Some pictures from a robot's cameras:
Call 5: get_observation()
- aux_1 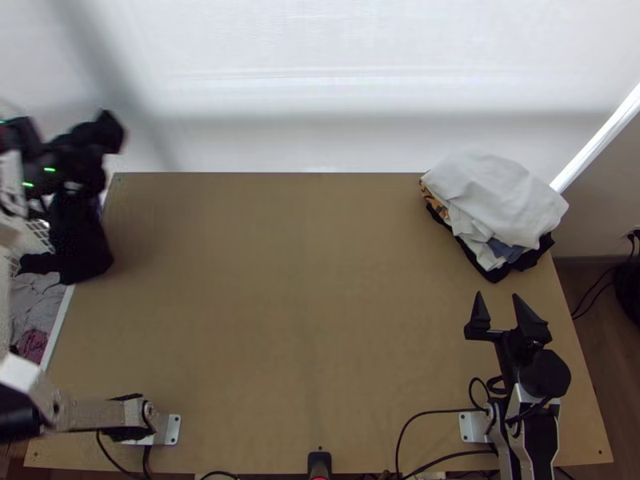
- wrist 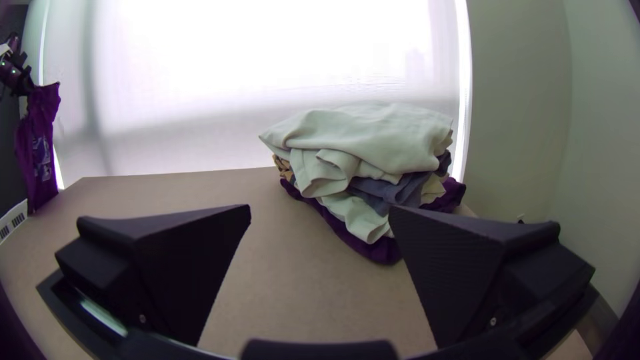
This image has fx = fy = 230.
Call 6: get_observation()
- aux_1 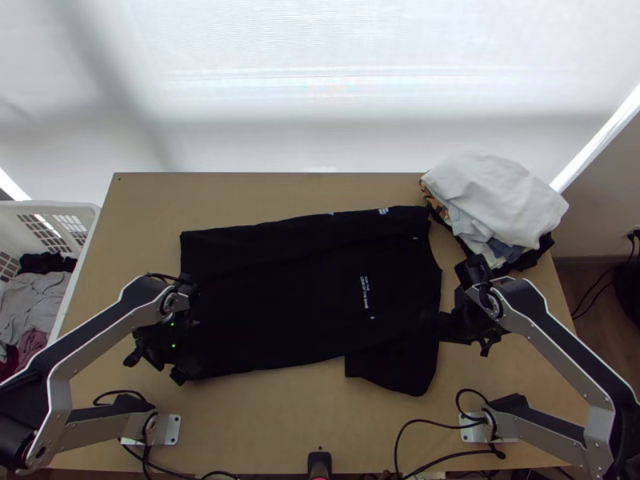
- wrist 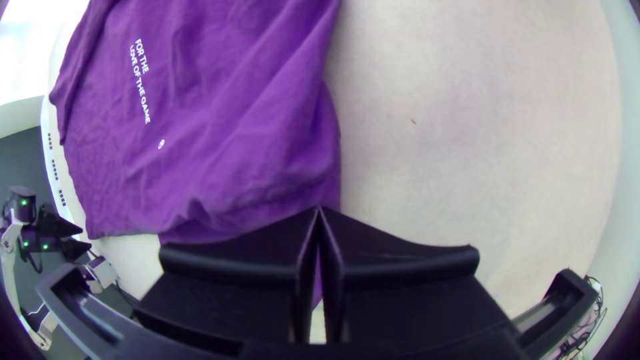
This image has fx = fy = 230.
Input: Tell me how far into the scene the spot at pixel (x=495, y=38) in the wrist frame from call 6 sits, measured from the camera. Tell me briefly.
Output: It's about 10.3 cm away.
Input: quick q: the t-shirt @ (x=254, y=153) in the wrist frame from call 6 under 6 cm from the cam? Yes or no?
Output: no
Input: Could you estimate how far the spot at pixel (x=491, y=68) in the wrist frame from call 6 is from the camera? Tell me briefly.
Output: Looks like 11.0 cm.
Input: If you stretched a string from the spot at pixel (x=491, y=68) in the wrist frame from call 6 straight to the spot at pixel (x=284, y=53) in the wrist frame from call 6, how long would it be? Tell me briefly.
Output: Approximately 13.3 cm.
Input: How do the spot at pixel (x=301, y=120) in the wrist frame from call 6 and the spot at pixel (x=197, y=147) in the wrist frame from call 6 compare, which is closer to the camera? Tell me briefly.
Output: The closer one is the spot at pixel (x=301, y=120) in the wrist frame from call 6.
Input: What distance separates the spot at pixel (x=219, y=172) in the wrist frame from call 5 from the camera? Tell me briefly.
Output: The depth is 54.7 cm.
